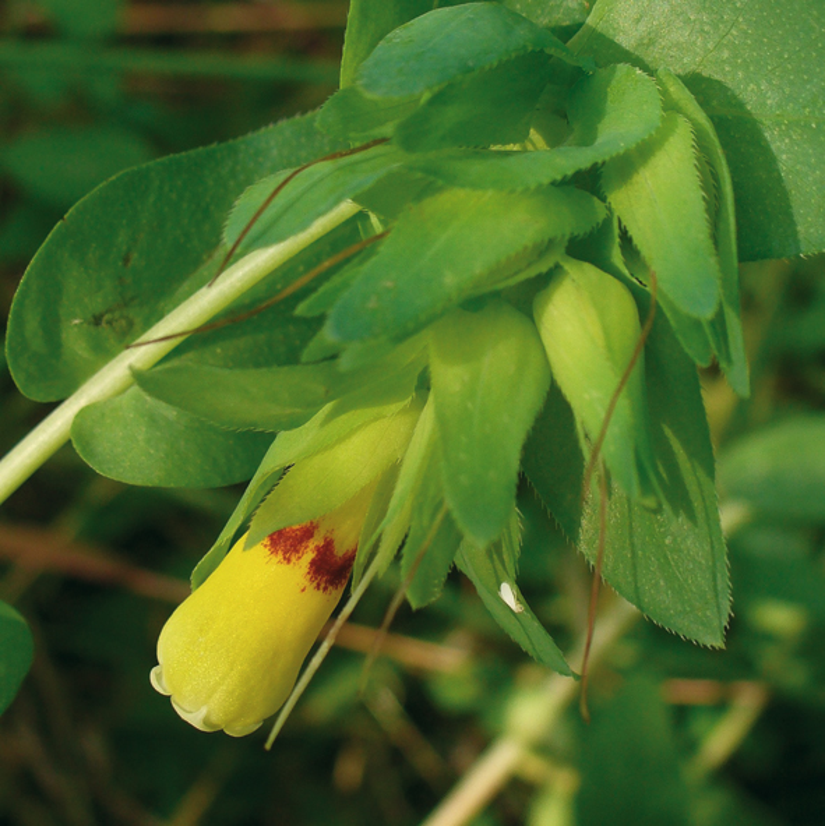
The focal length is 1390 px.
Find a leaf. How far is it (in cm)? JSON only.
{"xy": [136, 256], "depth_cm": 10.4}
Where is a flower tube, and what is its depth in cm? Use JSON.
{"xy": [257, 621], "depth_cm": 8.6}
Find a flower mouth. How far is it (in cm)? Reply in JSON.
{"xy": [200, 712], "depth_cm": 8.6}
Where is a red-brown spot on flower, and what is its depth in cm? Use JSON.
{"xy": [330, 567], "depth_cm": 8.8}
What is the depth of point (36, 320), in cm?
10.3
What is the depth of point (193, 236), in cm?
10.5
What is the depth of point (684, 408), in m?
0.086
